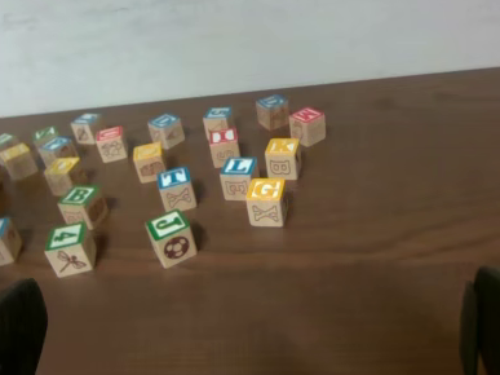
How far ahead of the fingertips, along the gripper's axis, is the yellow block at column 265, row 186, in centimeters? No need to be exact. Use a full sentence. In the gripper's forward direction, the gap from the tips to the yellow block at column 265, row 186 measures 24 cm.
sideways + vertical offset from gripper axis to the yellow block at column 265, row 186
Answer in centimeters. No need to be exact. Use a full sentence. The sideways and vertical offset from the gripper's axis to the yellow block at column 265, row 186 is 1 cm to the right and 10 cm down.
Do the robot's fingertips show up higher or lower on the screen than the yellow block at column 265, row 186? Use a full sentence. The robot's fingertips are lower in the image.
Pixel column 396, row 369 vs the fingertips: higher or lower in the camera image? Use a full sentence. Pixel column 396, row 369 is lower in the camera image.
